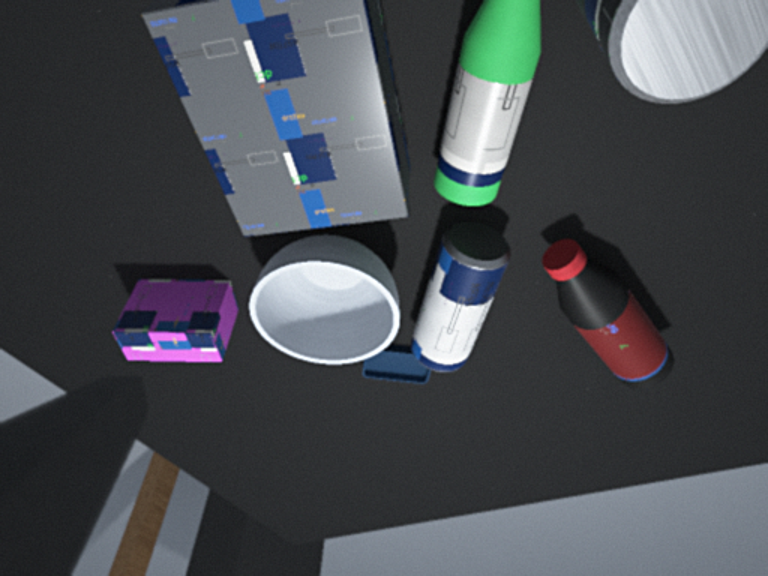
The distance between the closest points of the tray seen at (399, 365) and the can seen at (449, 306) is 0.03 m.
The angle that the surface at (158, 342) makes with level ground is 0 degrees.
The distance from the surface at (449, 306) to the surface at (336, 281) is 0.11 m.
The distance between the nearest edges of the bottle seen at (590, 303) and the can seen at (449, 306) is 0.03 m.
